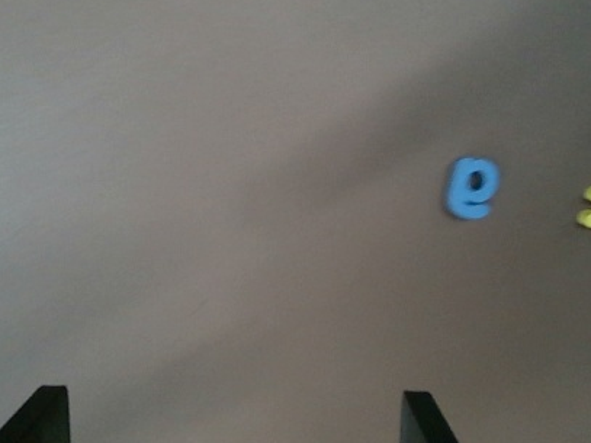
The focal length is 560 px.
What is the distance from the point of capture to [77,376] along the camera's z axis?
328 millimetres

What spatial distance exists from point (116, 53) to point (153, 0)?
32 mm

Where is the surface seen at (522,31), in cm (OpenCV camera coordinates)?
(11.9, -10.1, 29.8)

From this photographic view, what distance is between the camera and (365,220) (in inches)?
12.52

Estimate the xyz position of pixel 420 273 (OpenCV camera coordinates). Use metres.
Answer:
(0.072, 0.030, 0.330)

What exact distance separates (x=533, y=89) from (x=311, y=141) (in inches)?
4.87

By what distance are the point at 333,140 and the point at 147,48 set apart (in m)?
0.108

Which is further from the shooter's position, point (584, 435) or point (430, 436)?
point (584, 435)

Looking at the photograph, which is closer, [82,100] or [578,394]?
[82,100]

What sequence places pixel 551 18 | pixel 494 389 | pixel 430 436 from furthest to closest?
pixel 494 389 > pixel 551 18 > pixel 430 436

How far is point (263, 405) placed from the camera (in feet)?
1.129

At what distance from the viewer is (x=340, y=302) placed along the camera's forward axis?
1.083ft

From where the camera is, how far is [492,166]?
312 millimetres

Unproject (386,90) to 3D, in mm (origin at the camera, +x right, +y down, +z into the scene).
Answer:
(48, -70, 300)

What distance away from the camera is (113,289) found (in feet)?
1.036

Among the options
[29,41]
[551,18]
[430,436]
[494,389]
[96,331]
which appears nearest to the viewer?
[430,436]

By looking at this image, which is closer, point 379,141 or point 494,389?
point 379,141

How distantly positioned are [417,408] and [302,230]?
184 mm

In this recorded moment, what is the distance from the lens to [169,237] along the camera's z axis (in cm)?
31.0

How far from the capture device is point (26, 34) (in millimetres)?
275

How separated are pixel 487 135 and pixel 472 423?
0.180 meters

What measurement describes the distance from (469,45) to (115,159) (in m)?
0.197

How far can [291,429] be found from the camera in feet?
1.149
